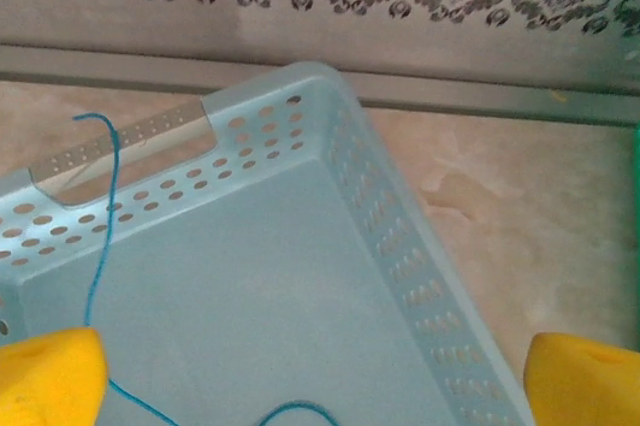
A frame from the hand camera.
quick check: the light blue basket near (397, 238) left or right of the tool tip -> right
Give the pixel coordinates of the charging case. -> I can't find the charging case in this picture.
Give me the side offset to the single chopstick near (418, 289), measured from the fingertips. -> I can't spot any single chopstick.
